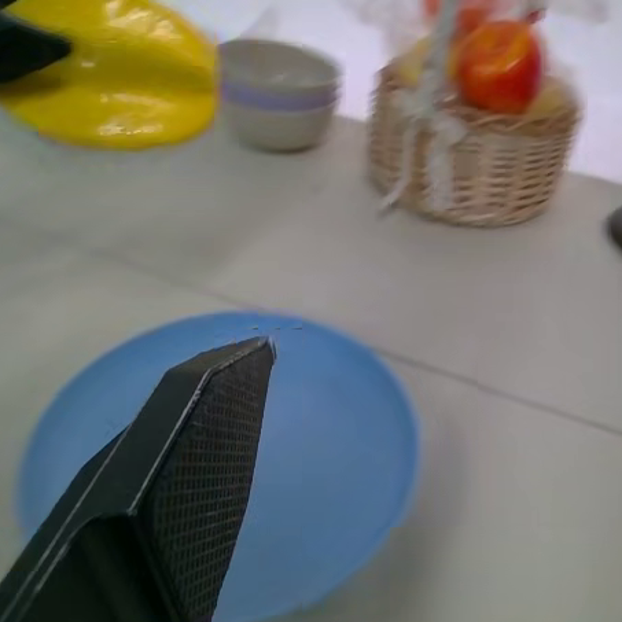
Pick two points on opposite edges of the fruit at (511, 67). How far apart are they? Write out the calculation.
True span ~ 6.5 cm
Endpoints: (459, 67), (541, 67)
Apparent span = 541 - 459 = 82 px
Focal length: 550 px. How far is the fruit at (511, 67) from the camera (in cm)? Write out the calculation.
Depth = focal length * true span / apparent span = 550 * 6.5 / 82 = 43.6 cm
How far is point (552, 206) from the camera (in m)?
0.561
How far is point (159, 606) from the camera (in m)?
0.064
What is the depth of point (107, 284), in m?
0.388
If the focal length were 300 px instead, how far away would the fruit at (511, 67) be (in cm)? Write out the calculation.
Depth = focal length * true span / apparent span = 300 * 6.5 / 82 = 23.8 cm
